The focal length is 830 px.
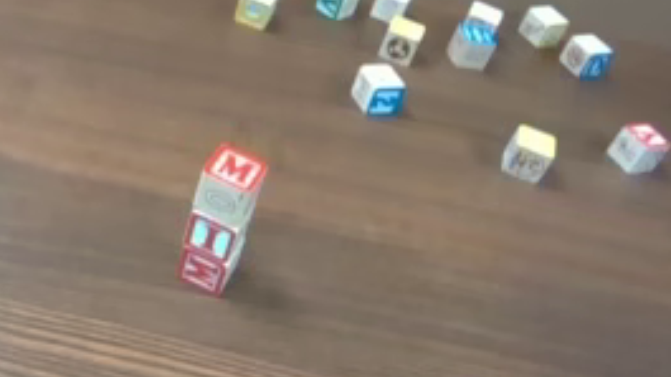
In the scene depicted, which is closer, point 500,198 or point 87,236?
point 87,236

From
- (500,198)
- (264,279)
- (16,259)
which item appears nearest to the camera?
(16,259)

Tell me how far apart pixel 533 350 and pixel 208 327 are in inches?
8.48

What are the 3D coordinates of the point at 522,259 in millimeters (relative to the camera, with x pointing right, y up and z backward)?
(131, -51, -632)

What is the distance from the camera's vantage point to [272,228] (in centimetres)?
57.4

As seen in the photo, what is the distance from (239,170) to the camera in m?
0.466

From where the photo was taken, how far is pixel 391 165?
0.669 metres

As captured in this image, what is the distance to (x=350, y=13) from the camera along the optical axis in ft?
2.691

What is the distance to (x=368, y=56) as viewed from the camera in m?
0.779

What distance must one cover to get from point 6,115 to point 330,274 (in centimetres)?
26.2

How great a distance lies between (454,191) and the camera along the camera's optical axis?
2.194ft

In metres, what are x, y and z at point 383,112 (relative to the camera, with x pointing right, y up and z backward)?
(0.037, 0.064, -0.715)

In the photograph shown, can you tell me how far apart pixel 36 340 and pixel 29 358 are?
1.3cm

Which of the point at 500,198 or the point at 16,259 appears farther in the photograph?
the point at 500,198

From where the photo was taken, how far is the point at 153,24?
0.717m

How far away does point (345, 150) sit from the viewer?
0.665 metres

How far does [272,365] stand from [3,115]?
27.2 cm

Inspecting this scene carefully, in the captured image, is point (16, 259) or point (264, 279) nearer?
point (16, 259)

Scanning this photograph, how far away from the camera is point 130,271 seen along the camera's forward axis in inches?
19.89

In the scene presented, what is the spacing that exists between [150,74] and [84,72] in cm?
5.5

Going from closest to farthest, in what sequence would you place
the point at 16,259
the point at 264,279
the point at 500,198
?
the point at 16,259 < the point at 264,279 < the point at 500,198

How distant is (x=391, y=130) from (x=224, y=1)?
0.214m

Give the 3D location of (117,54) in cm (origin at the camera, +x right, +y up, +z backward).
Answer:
(-18.2, 11.3, -66.7)
